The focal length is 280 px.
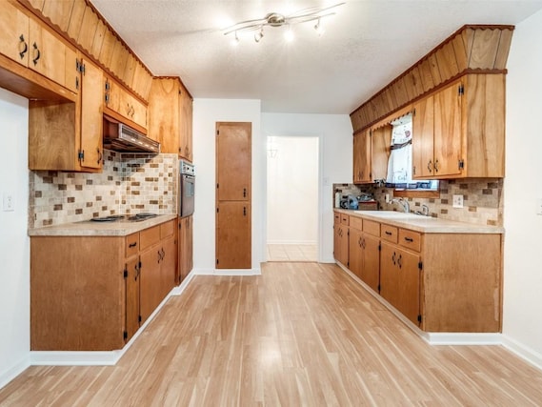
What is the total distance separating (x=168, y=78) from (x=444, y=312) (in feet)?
12.0

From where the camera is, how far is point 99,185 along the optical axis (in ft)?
9.17

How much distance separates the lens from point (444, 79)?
259 cm

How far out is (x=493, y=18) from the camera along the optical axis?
7.10ft

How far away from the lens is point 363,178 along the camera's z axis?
4.49 m

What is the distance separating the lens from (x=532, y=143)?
2157 millimetres

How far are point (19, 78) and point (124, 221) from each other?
1.30 m

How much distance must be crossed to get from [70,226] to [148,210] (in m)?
1.21

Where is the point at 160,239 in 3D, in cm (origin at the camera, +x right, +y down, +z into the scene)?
(-111, 36, 279)

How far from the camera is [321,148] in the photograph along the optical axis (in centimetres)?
482

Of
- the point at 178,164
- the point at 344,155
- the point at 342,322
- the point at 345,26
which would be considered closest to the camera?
the point at 345,26

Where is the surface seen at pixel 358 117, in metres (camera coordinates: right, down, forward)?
(1.37, -1.35, 4.54)

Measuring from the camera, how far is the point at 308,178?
668 cm

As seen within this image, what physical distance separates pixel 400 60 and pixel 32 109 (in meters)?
3.17

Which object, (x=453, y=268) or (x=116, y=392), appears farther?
(x=453, y=268)

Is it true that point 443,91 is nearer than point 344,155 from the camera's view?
Yes

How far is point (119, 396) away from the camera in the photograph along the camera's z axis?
1.64 m

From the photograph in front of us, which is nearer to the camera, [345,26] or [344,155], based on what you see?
[345,26]

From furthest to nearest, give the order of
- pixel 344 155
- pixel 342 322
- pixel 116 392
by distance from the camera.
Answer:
pixel 344 155 > pixel 342 322 > pixel 116 392

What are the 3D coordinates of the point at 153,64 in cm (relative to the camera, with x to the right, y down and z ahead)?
(-125, -147, 295)

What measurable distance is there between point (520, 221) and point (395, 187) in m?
1.88

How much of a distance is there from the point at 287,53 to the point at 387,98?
5.24 ft

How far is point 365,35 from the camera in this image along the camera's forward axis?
2395 millimetres
